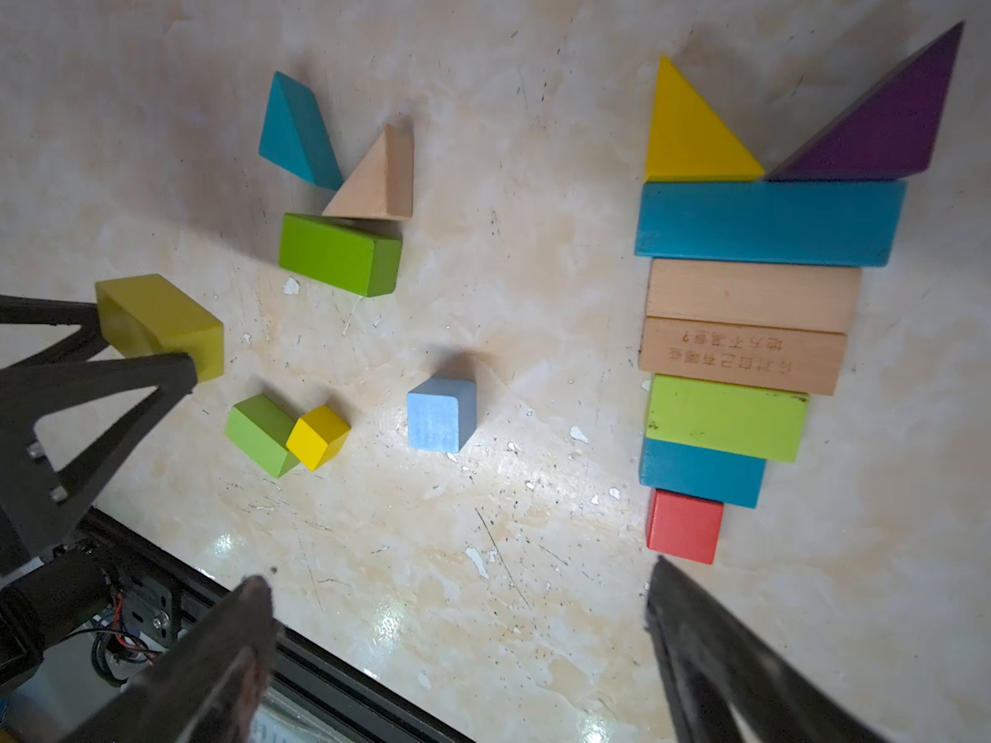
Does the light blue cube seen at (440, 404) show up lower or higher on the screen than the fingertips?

higher

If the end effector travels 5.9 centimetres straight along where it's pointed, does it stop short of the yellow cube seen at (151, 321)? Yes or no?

yes

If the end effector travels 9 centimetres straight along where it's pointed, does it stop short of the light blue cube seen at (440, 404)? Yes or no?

yes

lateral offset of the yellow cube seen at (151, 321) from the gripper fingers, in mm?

left by 146 millimetres

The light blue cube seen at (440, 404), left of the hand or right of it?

left

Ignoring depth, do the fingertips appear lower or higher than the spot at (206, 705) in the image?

higher

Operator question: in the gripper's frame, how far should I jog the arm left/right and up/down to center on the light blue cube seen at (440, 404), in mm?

left by 14 millimetres; down by 30 millimetres

